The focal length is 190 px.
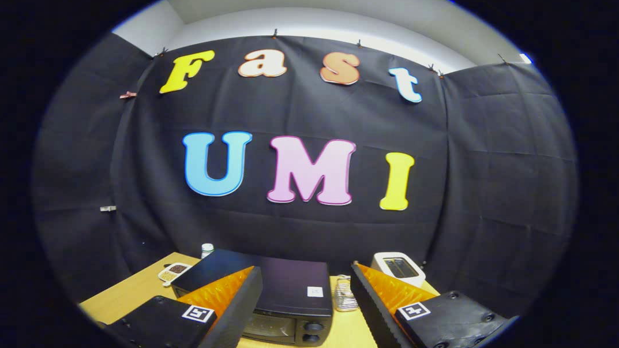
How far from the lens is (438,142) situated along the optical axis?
2.923ft

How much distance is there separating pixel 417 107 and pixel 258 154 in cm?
90.7

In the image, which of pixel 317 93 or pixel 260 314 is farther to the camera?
pixel 317 93

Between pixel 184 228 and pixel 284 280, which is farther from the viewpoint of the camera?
pixel 184 228

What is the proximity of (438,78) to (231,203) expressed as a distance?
1562 millimetres

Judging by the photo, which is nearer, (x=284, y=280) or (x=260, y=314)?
(x=260, y=314)

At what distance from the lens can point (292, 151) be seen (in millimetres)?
802

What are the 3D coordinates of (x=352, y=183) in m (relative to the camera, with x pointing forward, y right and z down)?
(0.826, 0.193, 0.045)

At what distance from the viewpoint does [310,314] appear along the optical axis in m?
0.232

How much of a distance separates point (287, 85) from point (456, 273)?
1432mm

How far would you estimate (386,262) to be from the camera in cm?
49.8

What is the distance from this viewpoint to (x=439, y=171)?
0.884m

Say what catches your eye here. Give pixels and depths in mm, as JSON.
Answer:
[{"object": "white divided dish", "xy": [173, 272], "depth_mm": 473}, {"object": "small white sticker", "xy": [314, 291], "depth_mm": 304}, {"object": "white toaster", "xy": [398, 267], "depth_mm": 461}]

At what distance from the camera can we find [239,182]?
76.9cm

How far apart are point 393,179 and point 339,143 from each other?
328mm

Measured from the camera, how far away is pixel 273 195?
785mm

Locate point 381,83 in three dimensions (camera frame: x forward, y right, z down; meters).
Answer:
(0.885, 0.396, -0.582)

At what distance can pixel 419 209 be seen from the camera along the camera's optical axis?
0.861 meters
